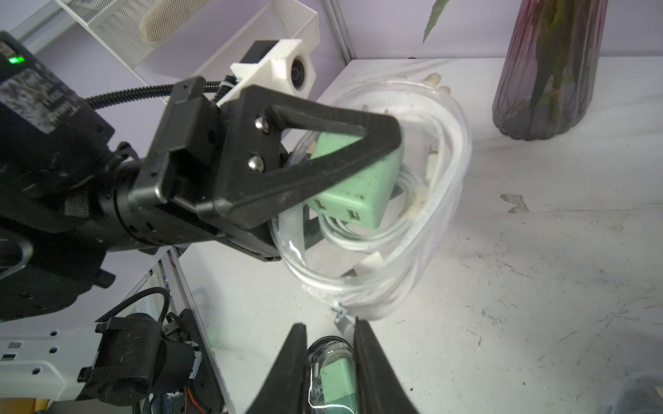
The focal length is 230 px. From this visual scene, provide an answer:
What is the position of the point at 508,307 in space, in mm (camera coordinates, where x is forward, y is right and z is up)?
(250, 195, -106)

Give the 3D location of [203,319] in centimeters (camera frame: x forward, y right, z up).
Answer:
(43.1, -22.9, -20.4)

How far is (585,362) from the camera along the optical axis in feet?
0.68

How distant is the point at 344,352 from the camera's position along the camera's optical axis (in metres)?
0.27

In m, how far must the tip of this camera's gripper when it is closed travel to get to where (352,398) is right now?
0.20

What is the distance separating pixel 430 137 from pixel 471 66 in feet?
1.56

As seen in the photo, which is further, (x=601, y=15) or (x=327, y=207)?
(x=601, y=15)

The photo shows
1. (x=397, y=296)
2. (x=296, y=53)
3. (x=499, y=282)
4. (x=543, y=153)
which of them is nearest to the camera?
(x=397, y=296)

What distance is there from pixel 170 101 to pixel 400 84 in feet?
0.37

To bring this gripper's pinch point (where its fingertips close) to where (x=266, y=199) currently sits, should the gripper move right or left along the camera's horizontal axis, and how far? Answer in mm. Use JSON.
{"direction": "left", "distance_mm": 25}

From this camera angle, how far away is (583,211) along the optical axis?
0.864 feet

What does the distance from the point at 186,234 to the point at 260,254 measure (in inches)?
1.59

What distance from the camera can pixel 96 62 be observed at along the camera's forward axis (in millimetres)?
400

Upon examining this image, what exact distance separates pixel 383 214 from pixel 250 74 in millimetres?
124

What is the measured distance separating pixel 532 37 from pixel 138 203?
38.4cm

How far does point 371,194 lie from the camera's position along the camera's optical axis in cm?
9.8

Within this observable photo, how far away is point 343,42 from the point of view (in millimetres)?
696

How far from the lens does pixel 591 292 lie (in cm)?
22.8

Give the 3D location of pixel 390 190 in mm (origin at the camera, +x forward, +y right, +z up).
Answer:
(107, 29, 5)

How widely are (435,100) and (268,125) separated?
0.08m

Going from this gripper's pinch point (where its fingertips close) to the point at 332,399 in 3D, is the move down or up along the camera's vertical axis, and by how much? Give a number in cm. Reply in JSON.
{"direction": "down", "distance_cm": 14.9}

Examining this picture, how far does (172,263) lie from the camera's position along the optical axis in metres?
0.57

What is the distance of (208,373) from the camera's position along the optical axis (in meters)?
0.36

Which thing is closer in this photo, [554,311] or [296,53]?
[296,53]

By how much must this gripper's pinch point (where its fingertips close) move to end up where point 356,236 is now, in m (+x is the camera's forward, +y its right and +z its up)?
(0.013, 0.013, 0.036)

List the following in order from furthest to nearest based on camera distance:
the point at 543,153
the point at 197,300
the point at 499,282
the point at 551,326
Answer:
the point at 197,300, the point at 543,153, the point at 499,282, the point at 551,326
